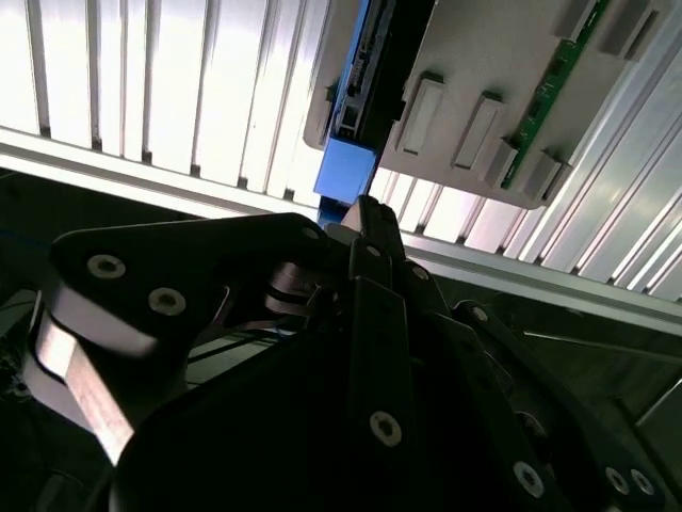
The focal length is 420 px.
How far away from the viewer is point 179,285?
0.079 m

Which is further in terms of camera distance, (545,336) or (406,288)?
(545,336)

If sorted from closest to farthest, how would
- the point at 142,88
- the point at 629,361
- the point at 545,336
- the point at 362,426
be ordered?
the point at 362,426, the point at 142,88, the point at 545,336, the point at 629,361

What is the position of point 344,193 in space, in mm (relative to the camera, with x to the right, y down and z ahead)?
(2, -26, 185)

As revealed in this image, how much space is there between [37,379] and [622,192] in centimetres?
40.9

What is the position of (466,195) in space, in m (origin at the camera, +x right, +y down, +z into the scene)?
(0.107, -0.049, 0.357)

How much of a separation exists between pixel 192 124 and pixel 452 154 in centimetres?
20.4

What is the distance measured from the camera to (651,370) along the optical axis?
1.482 metres

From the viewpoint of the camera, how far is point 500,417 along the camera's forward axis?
7.7 cm

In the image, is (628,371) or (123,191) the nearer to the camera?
(123,191)

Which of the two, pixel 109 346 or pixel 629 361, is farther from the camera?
pixel 629 361

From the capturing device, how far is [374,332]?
85mm

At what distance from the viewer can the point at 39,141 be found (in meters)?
0.336

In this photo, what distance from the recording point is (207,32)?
29.4 centimetres

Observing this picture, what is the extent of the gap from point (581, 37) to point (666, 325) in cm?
32.4

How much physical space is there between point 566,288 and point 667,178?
126 mm

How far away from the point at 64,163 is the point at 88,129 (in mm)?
42

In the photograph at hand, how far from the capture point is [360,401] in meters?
0.067

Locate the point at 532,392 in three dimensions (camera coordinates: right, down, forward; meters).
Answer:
(0.047, 0.034, 0.102)

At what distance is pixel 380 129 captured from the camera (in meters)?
0.174

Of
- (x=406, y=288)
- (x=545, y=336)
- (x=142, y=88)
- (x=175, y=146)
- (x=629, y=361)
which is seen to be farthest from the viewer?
(x=629, y=361)

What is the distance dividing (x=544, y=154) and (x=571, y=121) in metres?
0.030

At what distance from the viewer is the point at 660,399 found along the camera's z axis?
154.4 centimetres
